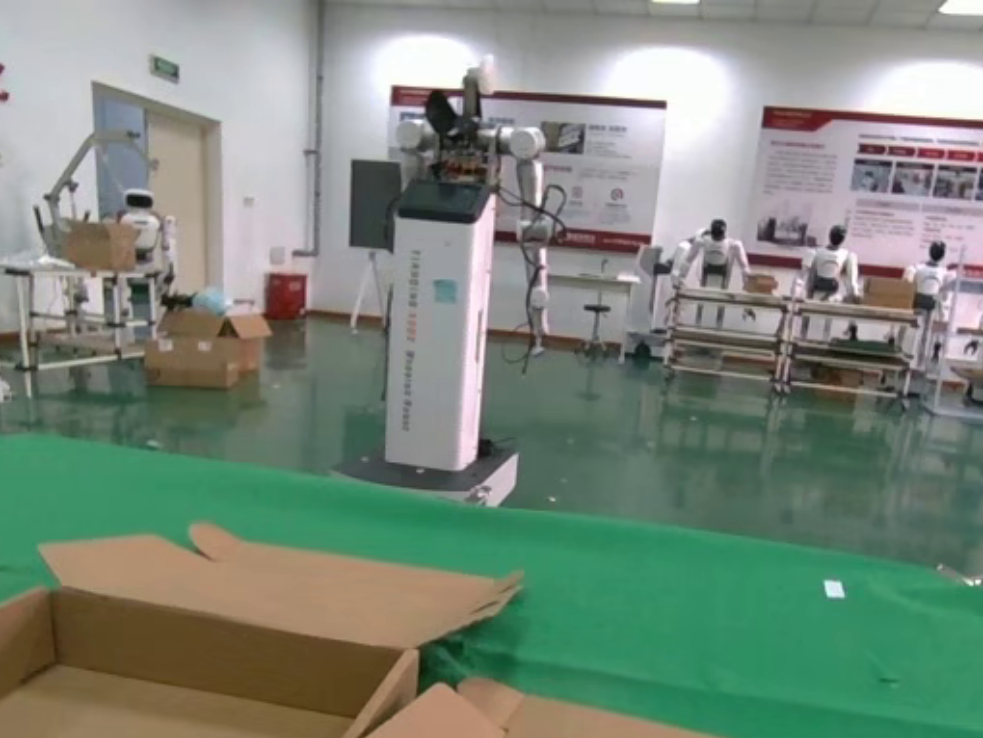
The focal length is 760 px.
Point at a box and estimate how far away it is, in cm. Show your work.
Location: (95, 245)
Endpoints: (98, 270), (100, 222)
Size in the image = sqrt((100 - 98)^2 + (270 - 222)^2) = 48 px
True size: about 30.1 cm
Distance from the camera = focal length * true size / size in the image = 760 * 30.1 / 48 = 476.6 cm
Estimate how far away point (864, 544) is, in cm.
309.1
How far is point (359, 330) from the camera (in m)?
7.064
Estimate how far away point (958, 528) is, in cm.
335.5
